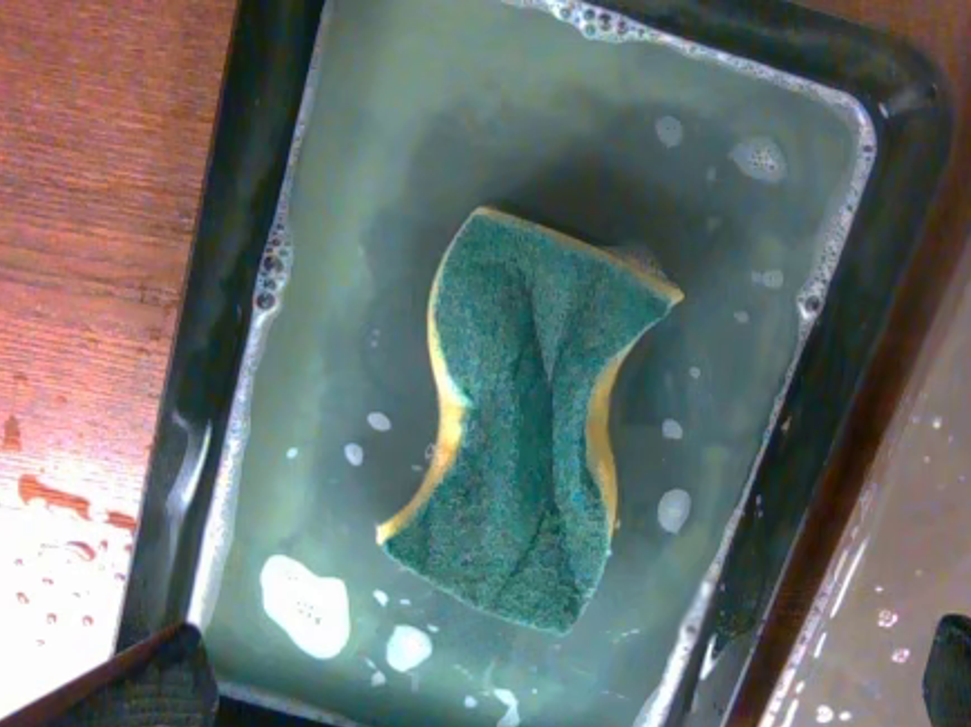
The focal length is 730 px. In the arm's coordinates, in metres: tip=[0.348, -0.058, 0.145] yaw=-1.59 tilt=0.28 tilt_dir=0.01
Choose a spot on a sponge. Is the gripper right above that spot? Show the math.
Sponge: pixel (531, 414)
Going straight down, the gripper lands at: (575, 445)
Offset right in the picture ≈ -0.013 m
Offset up in the picture ≈ 0.009 m
Picture right, in the arm's axes = (cos(yaw), sin(yaw)) = (cos(-1.59), sin(-1.59)) = (-0.019, -1.000)
Picture up, in the arm's axes = (-sin(yaw), cos(yaw)) = (1.000, -0.019)
Move = offset right × picture right + offset up × picture up = -0.013 × (-0.019, -1.000) + 0.009 × (1.000, -0.019) = (0.009, 0.013) m
Goal = tip + move = (0.348, -0.058) + (0.009, 0.013) = (0.357, -0.045) m
Distance to move = √(0.009² + 0.013²) = 0.016 m
Lined up (within 0.02 m)? 0.016 < 0.02, so yes
